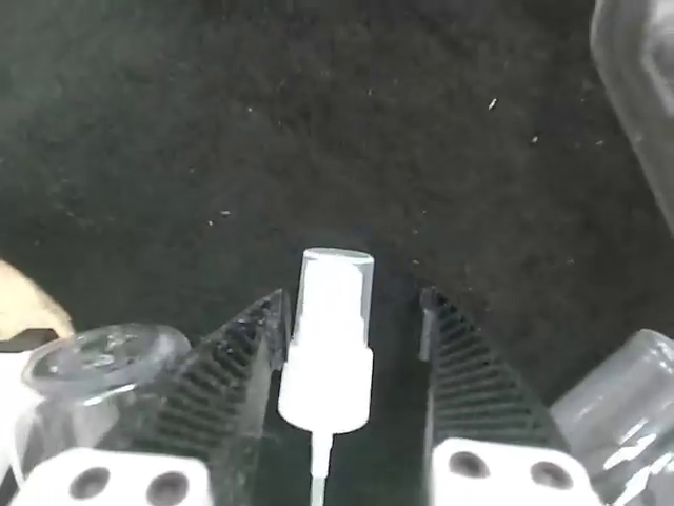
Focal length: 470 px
**Along the viewing direction, how far away is the surface at (629, 439), in inches? Leave out the unit.**
5.2

**Give me the range from the camera to the surface at (390, 20). In inches, please. Leave out the unit.**
4.5

**How much is the distance from the surface at (567, 299) to the surface at (390, 20), in inches? Leave out the unit.**
3.3

**how far away is the surface at (567, 299) from the camera in this shot
In inches, please. Leave out the unit.**
5.0

**Tell me if the surface at (413, 412) is beyond 2 in from the camera. Yes or no?**
yes

**Let me know whether the surface at (376, 424) is farther from the camera than 10 in. Yes or no?**
no

